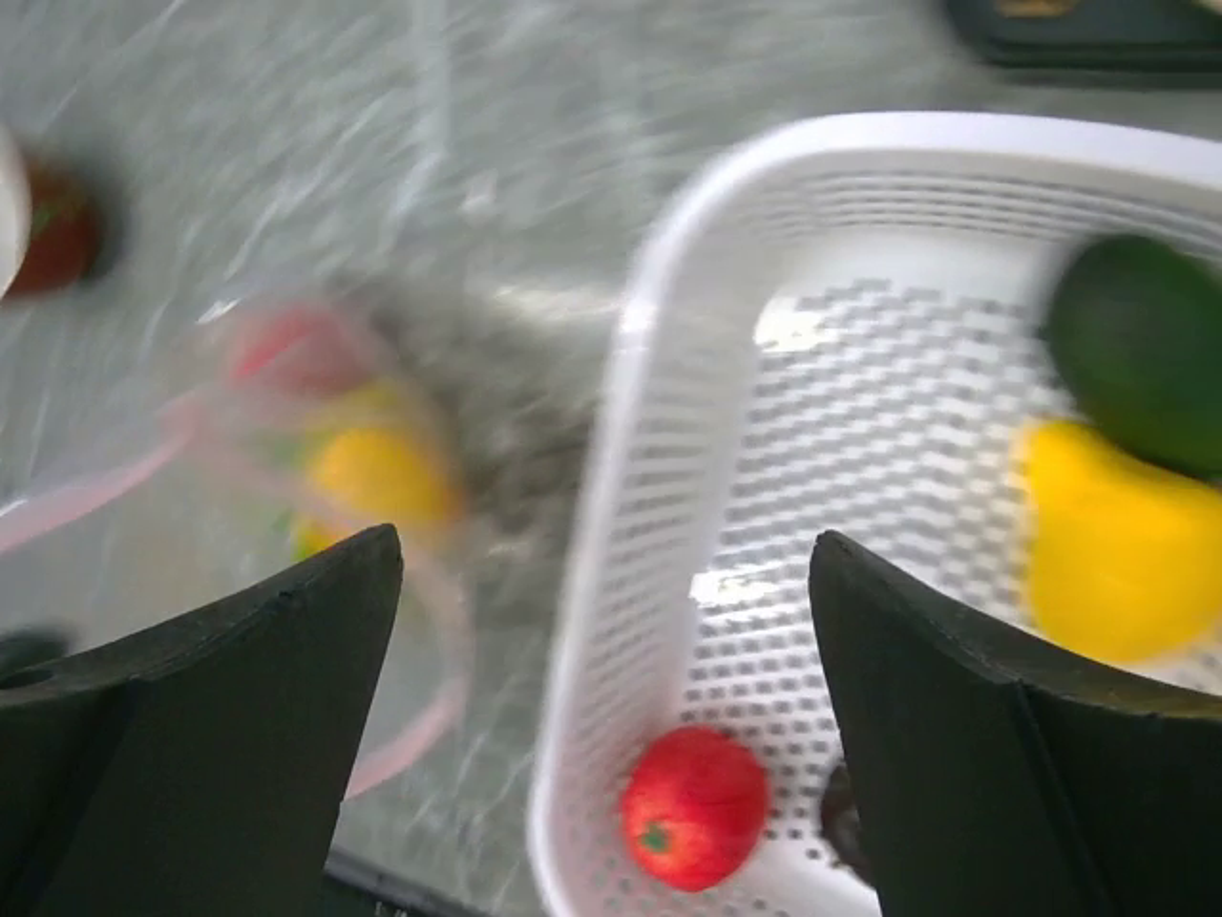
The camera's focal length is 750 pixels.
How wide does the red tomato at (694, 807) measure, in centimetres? Approx. 6.0 centimetres
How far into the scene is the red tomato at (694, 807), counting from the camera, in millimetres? Approx. 314 millimetres
